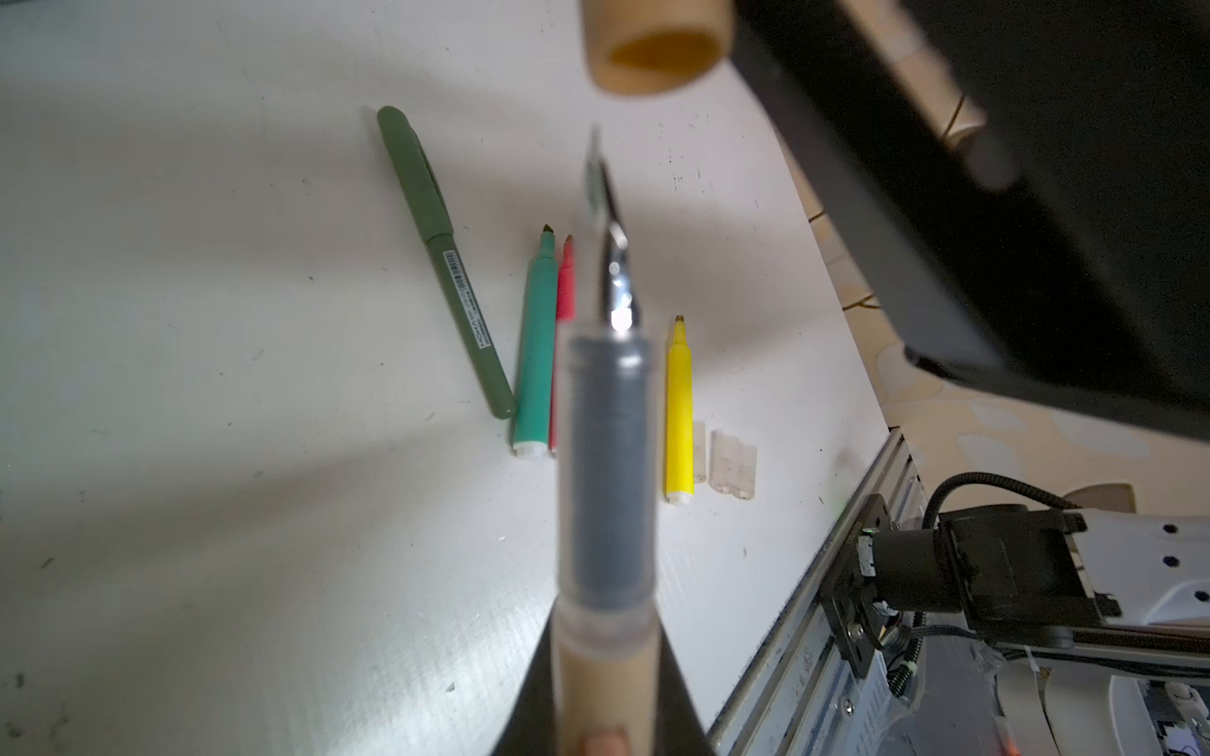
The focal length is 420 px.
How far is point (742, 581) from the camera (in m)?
0.273
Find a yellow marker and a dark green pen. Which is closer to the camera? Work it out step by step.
Yellow marker: pixel (678, 445), depth ≈ 25.2 cm
Dark green pen: pixel (409, 161), depth ≈ 18.4 cm
Depths: 18.4 < 25.2
Closer: dark green pen
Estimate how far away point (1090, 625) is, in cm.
27.5
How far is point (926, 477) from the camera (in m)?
0.620
